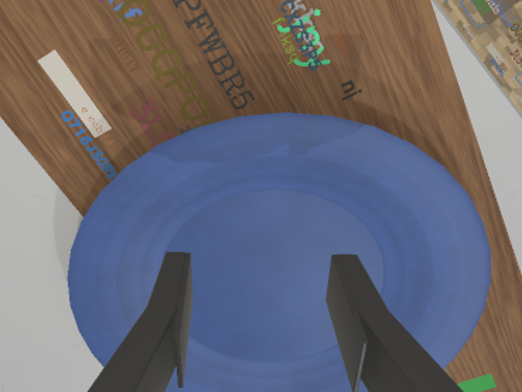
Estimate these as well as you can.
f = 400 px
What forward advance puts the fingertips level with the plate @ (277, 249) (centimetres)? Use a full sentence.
The approach-axis offset between the TCP and the plate @ (277, 249) is 8.7 centimeters.

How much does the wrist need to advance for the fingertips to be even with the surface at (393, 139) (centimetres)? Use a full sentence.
Projected onto the approach axis, the distance from the fingertips to the surface at (393, 139) comes to 7.1 centimeters.

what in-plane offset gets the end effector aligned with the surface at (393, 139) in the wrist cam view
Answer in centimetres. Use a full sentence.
To line the gripper up with the surface at (393, 139), it should move 6.6 centimeters right and 2.0 centimeters up.

